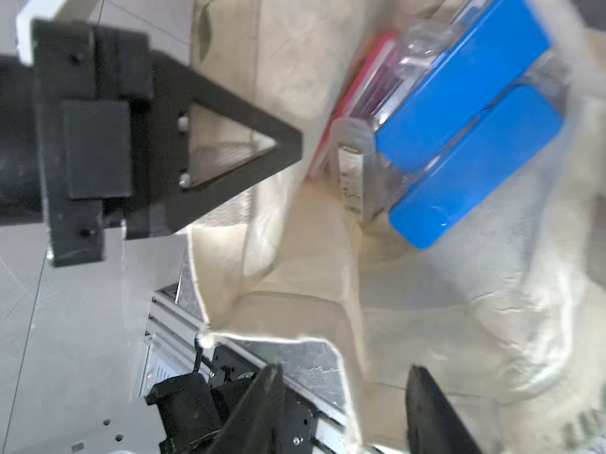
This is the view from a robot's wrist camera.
Question: How much is the width of the blue case at (520,125) in centimetres? Just the number.
Answer: 4.9

Question: What's the range from the camera to the blue case at (520,125) in centimetres? Just the number.
Answer: 27.1

